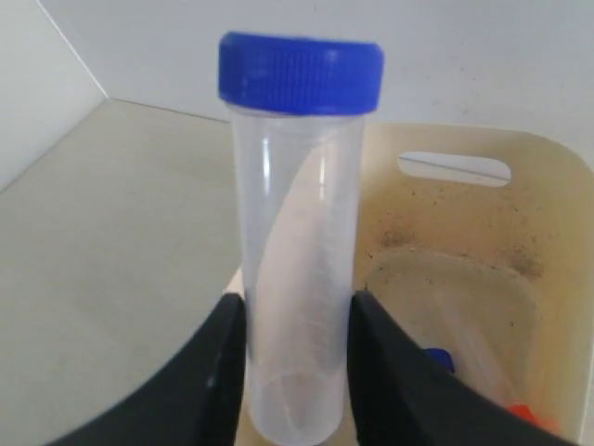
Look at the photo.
<question>Looking at this photo, what's the depth of the surface at (443, 425) (centimeters)?</question>
<answer>About 6.3 centimeters.</answer>
<question>The surface at (443, 425) is how far from the surface at (218, 420) (centimeters)?</question>
<answer>It comes to 3.1 centimeters.</answer>
<question>I'd like the distance from the camera to the surface at (222, 165). [centimeters]</question>
<answer>The camera is 57.4 centimeters from the surface at (222, 165).</answer>
<question>Distance of the surface at (212, 334) from camera < 6 centimeters?</question>
<answer>No.</answer>
<question>Determine whether the surface at (218, 420) is positioned farther from the camera than the surface at (589, 392).</question>
<answer>No.</answer>
<question>For this image, determine the depth of the surface at (41, 20). [centimeters]</question>
<answer>The camera is 65.3 centimeters from the surface at (41, 20).</answer>
<question>From the camera, how far is the surface at (259, 286) (centimeters)?</question>
<answer>Depth: 10.2 centimeters.</answer>
<question>How much distance lies between the surface at (212, 334) and the surface at (41, 20), point to point (centimeters)?</question>
<answer>Roughly 71.6 centimeters.</answer>
